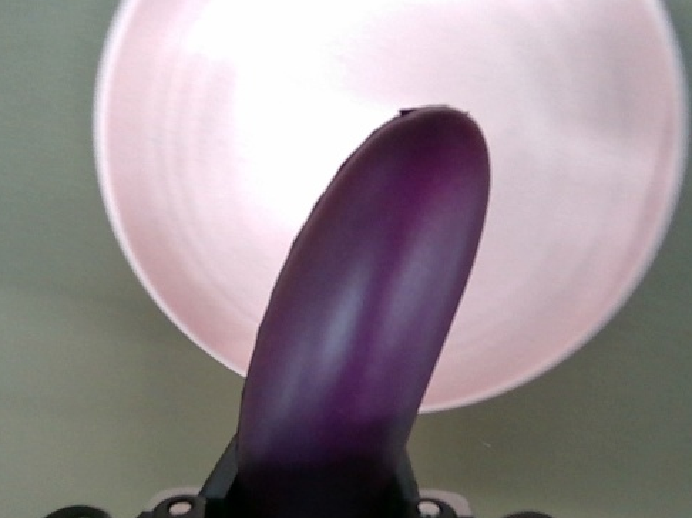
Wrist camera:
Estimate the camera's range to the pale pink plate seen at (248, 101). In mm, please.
201 millimetres

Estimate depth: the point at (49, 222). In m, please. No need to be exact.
0.24 metres

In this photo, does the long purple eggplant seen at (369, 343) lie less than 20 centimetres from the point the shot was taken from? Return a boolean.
True

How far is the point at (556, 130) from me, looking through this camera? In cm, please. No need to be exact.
20 centimetres

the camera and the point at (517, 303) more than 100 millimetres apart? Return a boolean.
True

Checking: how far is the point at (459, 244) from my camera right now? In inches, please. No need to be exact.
4 inches

